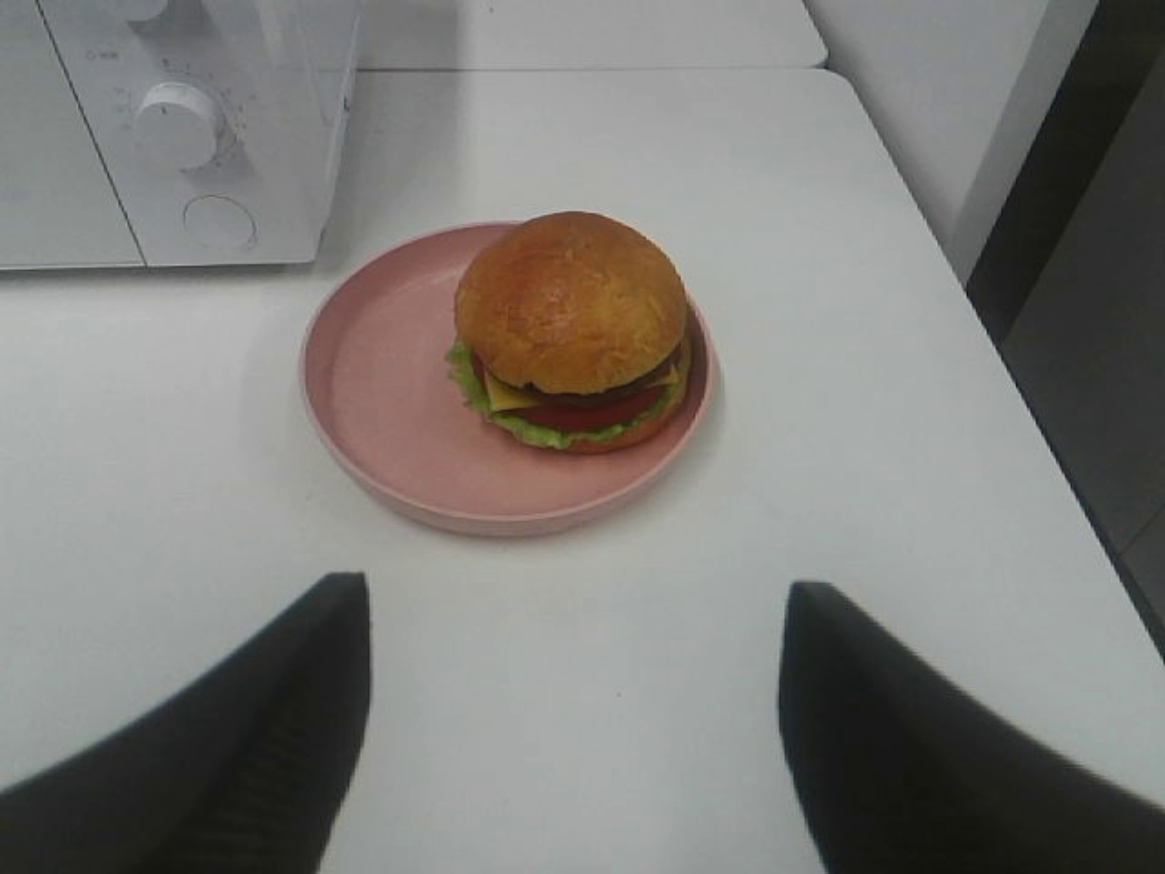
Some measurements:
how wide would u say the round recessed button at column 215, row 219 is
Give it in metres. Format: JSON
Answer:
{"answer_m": 0.035}
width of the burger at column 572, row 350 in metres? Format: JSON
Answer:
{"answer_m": 0.116}
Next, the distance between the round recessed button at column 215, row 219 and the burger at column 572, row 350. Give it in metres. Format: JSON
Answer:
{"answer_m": 0.224}
